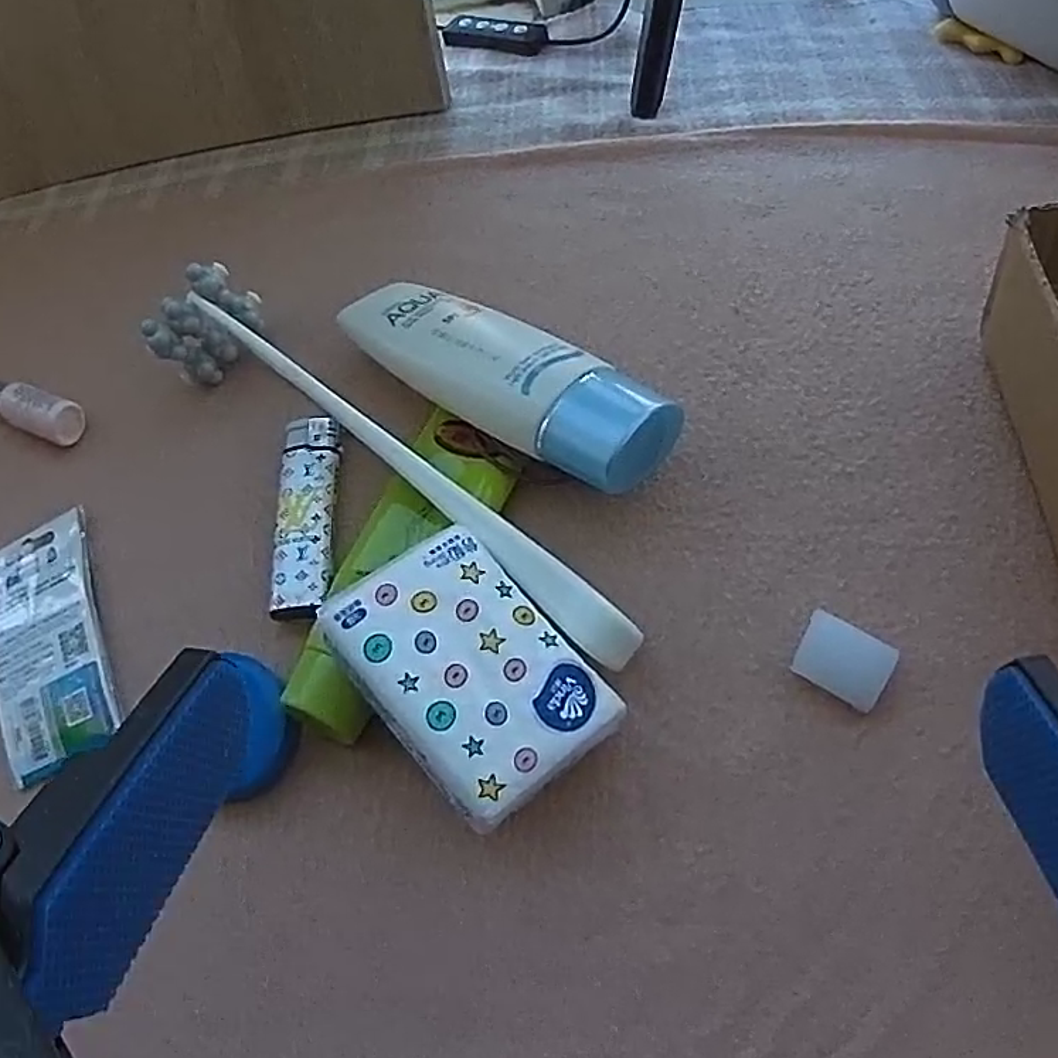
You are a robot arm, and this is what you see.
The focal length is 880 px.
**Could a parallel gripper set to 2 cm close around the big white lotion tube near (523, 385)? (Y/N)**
N.

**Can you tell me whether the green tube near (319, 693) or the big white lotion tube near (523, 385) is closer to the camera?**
The green tube.

